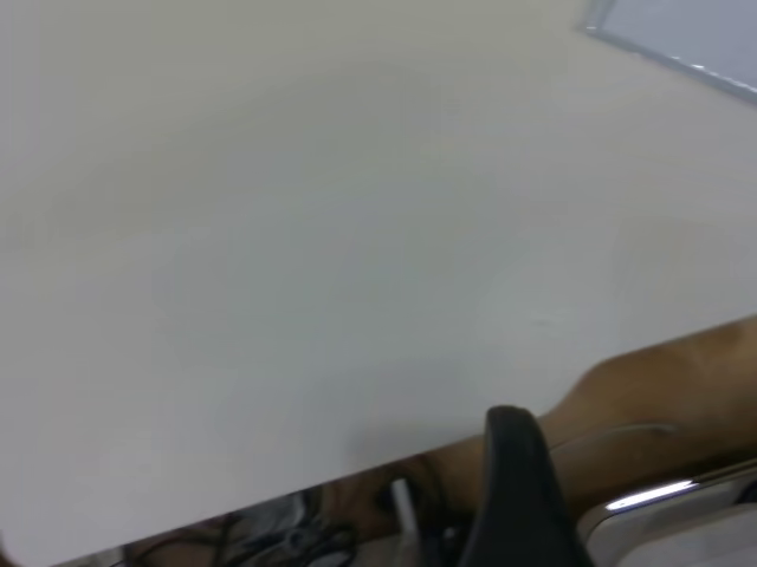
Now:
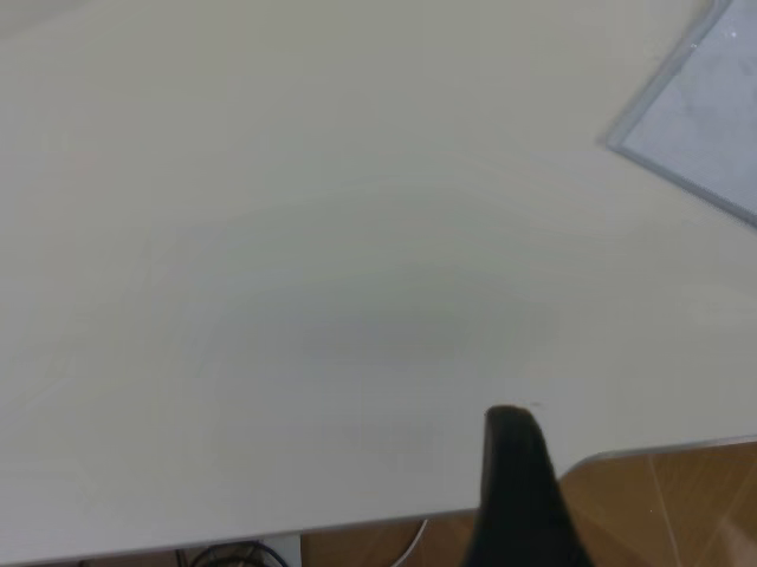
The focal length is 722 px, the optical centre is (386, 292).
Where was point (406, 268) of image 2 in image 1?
[401, 210]
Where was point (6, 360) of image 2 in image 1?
[55, 372]
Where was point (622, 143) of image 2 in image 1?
[602, 26]
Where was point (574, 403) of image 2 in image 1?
[581, 315]
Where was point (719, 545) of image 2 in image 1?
hidden
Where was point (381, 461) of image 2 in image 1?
[415, 401]
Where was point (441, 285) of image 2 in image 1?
[439, 220]
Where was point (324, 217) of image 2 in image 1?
[310, 170]
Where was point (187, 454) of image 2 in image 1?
[243, 426]
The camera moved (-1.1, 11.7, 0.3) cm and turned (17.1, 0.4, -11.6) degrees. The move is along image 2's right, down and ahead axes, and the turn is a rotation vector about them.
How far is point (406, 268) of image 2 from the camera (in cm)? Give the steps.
In image 1: (401, 210)
Lens distortion: small
Corrected for the turn = (401, 210) rotated by (-17.1, -0.4, 11.6) degrees = (390, 430)
Parallax in y = 430 − 268 = 162 px
Pixels from centre = 430 − 292 = 138 px
Depth = (focal length × move down − pixels from centre × move ahead) ÷ parallax = (722 × 11.7 − 138 × 0.3) ÷ 162 = (8447.4 − 41.4) ÷ 162 = 8406 ÷ 162 = 51.9 cm
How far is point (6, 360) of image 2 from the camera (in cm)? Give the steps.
In image 1: (55, 372)
Lens distortion: small
Corrected for the turn = (55, 372) rotated by (-17.1, -0.4, 11.6) degrees = (-6, 527)
Parallax in y = 527 − 360 = 167 px
Pixels from centre = 527 − 292 = 235 px
Depth = (focal length × move down − pixels from centre × move ahead) ÷ parallax = (722 × 11.7 − 235 × 0.3) ÷ 167 = (8447.4 − 70.5) ÷ 167 = 8376.9 ÷ 167 = 50.2 cm
